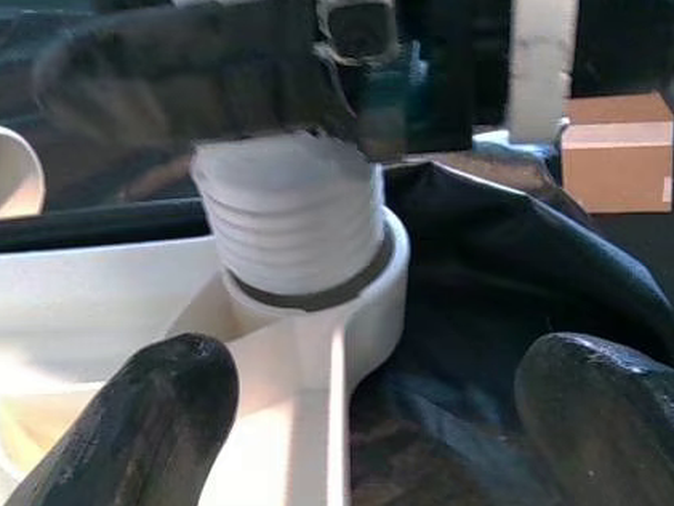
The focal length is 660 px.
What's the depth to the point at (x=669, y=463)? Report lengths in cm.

6.6 cm

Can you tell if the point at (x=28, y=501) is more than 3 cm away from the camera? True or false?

True

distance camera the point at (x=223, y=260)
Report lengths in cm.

18.1 cm

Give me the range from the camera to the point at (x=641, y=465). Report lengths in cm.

7.1 cm

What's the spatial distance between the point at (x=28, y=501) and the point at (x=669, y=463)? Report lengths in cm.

6.5 cm

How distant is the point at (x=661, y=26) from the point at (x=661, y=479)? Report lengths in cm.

7.8 cm

